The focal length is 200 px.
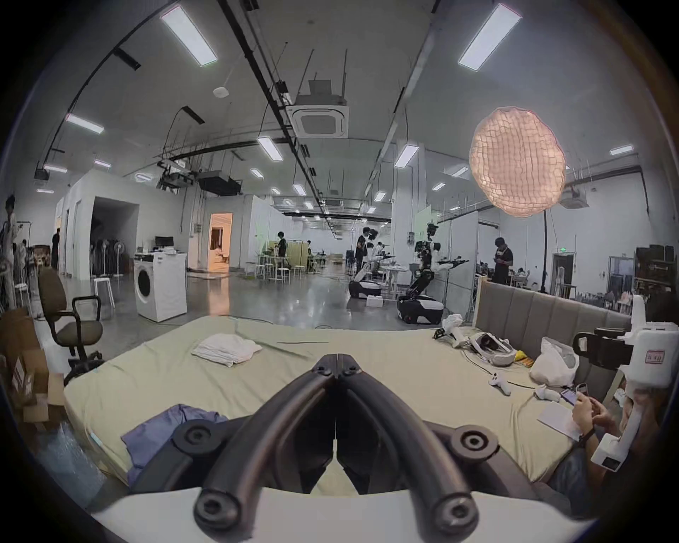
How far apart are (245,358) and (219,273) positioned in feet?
23.126

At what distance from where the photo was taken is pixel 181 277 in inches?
86.21

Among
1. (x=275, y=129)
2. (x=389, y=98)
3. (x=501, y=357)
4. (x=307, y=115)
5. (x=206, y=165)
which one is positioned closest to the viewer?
(x=501, y=357)

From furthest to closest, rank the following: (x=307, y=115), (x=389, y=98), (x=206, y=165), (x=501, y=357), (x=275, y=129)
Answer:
(x=206, y=165) > (x=275, y=129) > (x=389, y=98) > (x=307, y=115) > (x=501, y=357)

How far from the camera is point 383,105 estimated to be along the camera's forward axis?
13.990ft

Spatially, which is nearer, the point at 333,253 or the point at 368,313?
the point at 368,313

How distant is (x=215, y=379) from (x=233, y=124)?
7.578m

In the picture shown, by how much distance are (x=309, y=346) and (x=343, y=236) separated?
757.7cm

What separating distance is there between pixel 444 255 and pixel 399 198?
3368 mm

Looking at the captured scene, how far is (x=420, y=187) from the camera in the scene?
6.203 m

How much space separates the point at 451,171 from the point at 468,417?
9.335 m

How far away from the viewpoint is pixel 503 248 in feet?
11.217

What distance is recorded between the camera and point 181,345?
732 mm

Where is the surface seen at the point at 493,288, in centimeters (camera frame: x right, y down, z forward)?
(105.3, 10.9, 111.0)

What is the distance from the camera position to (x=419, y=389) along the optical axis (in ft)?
2.054

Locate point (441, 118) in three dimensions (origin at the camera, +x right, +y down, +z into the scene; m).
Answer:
(2.983, -4.553, 4.259)

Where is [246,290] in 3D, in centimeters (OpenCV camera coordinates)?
(-225.2, 42.5, 448.1)

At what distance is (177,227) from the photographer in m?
6.046

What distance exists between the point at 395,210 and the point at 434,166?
3.123 meters

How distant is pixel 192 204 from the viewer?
6126 mm

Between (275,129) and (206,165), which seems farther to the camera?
(206,165)

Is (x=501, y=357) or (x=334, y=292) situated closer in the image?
(x=501, y=357)

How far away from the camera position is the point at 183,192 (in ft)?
19.602
